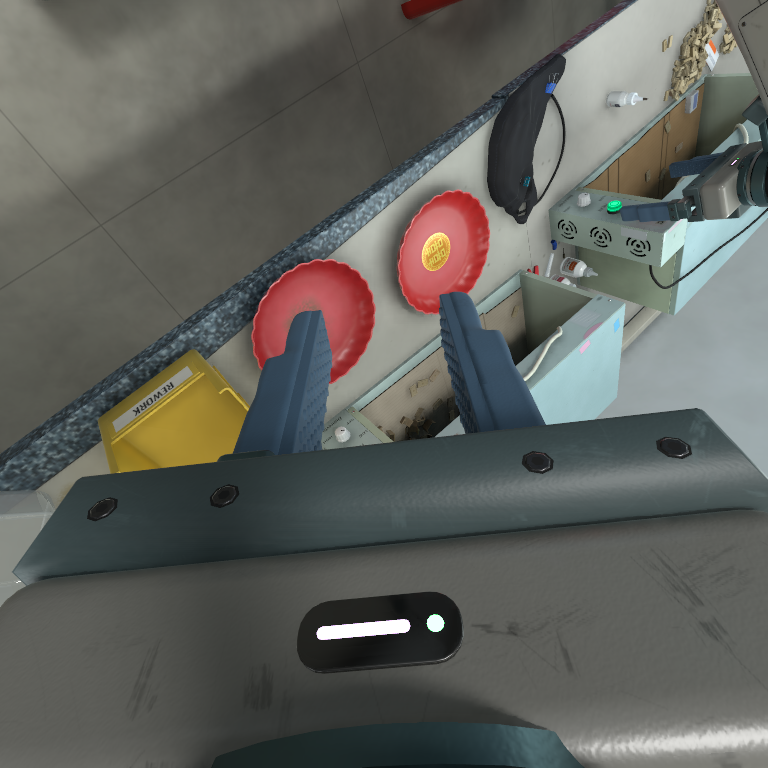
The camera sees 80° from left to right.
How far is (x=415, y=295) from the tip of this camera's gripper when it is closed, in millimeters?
626

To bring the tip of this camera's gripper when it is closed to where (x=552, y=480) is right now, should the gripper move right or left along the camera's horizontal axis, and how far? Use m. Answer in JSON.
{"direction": "right", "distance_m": 0.025}

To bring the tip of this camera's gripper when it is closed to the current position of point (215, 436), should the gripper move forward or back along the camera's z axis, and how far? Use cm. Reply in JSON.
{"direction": "forward", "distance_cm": 49.8}

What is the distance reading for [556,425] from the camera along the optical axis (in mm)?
77

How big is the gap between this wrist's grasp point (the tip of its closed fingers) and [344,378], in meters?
0.608

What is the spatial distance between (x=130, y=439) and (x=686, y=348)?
1.354m

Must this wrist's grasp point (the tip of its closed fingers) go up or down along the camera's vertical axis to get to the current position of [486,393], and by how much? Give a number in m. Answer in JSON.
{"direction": "down", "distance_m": 0.023}

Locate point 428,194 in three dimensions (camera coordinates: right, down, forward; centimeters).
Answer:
(6.9, -29.4, 70.2)

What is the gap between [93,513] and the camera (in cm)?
7.4

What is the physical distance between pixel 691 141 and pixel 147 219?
52.22 inches

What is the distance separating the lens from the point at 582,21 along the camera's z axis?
1647mm

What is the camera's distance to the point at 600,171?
3.035 feet

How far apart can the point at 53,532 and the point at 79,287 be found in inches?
48.96

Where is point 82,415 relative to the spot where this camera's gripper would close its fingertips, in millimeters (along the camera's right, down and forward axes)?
(-363, 59, 382)

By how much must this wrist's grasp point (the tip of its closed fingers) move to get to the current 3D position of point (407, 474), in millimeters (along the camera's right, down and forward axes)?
(4, 35, -90)

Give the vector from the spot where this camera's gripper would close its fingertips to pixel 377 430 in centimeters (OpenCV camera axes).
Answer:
(-1.1, 9.7, 57.7)

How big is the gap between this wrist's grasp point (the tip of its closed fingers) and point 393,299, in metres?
0.604

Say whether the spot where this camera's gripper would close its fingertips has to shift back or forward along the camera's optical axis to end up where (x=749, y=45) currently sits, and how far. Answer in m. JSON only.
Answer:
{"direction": "forward", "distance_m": 0.301}

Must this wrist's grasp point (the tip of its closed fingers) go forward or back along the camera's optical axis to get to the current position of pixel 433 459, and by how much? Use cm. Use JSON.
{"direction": "back", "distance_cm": 8.8}

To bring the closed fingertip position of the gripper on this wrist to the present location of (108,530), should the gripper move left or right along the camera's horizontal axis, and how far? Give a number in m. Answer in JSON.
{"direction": "left", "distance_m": 0.043}
